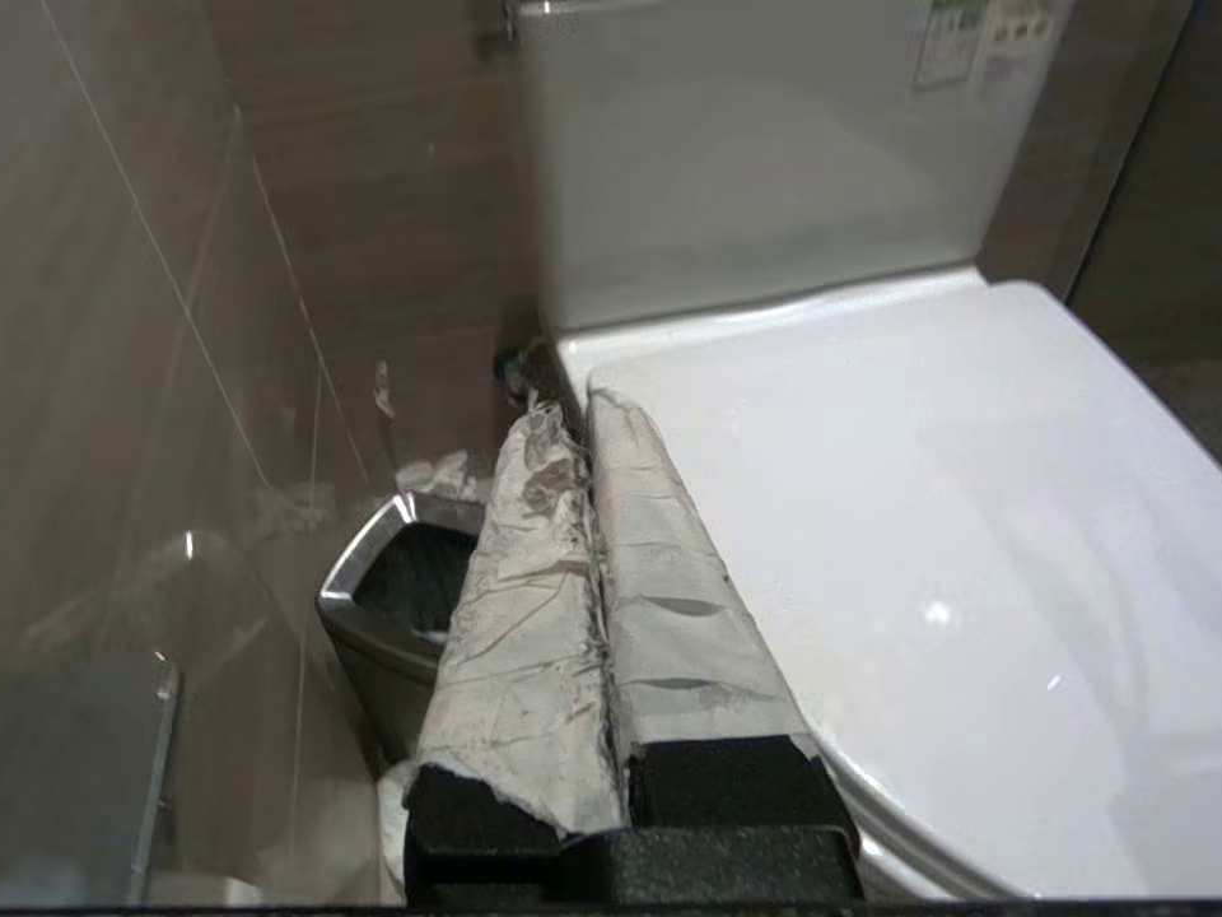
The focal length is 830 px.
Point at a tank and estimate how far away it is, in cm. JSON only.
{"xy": [778, 138], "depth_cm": 61.9}
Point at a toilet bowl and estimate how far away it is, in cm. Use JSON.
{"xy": [1026, 590], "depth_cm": 50.6}
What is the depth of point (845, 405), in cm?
63.4
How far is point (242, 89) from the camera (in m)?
0.89
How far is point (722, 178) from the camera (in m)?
0.65
